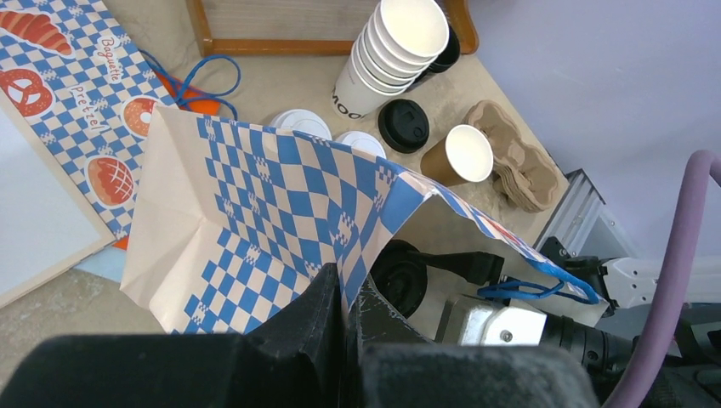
Relative to the point at <59, 88>, the point at <234, 18> is further back by 13.9 centimetres.
Between the point at <495, 280> and the point at <440, 29>, the distance is 30.6 centimetres.
Behind the point at <104, 189>, at a greater camera distance, sits the point at <535, 167>, by 28.2 centimetres.
Looking through the camera, the point at <440, 29> is about 41.2 centimetres away.
The z-distance from the camera to the point at <427, 132> is 59.8 centimetres.
The camera is separated from the point at <495, 280> by 23.4 centimetres.
